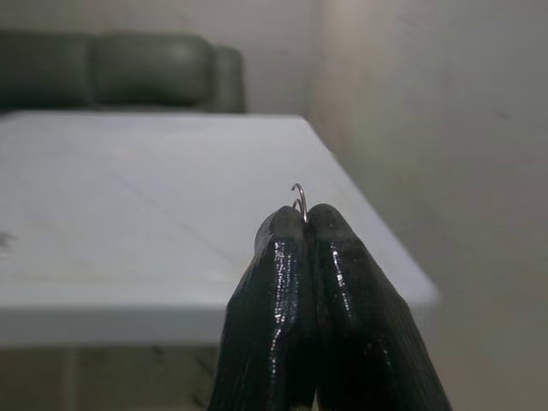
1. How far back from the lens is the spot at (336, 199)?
43.0 centimeters
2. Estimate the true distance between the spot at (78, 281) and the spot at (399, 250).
27.7 centimeters
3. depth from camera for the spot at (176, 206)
39.4 centimeters
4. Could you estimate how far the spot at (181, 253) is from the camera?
30.6 centimeters
